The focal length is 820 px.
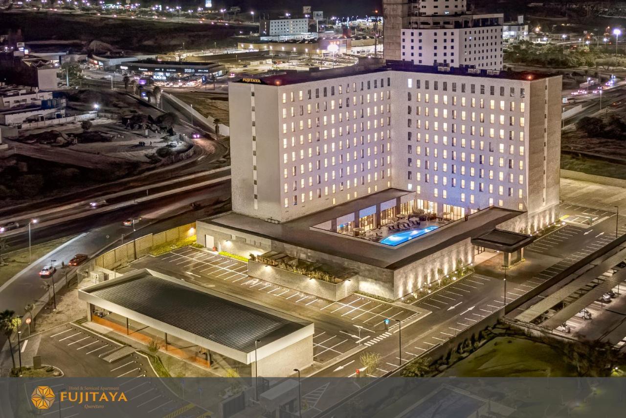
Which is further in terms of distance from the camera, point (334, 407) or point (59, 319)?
point (59, 319)

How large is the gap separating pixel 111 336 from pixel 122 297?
4.09 meters

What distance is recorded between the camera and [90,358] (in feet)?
228

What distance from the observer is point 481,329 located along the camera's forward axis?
73.1 m

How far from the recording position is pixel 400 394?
204ft

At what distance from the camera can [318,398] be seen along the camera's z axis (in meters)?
62.4

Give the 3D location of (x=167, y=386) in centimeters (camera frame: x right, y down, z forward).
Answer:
(-1133, 1382, 6400)

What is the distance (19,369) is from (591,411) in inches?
1751

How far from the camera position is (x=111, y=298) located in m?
75.8

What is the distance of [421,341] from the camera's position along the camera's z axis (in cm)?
7212

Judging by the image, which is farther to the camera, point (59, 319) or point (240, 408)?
point (59, 319)

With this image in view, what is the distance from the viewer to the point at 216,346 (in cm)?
6606

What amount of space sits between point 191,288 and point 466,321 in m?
26.0

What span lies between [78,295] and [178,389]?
19507 mm

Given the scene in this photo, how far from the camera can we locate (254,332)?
224 feet

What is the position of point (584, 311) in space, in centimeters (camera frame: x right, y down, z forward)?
(2532, 953, 7662)

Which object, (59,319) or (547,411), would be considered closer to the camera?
(547,411)

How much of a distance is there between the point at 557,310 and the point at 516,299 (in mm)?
3977

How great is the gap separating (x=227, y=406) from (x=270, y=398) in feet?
11.6

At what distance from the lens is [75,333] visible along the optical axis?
74938 mm

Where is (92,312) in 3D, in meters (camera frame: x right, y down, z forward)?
(-20.68, 9.73, 77.19)
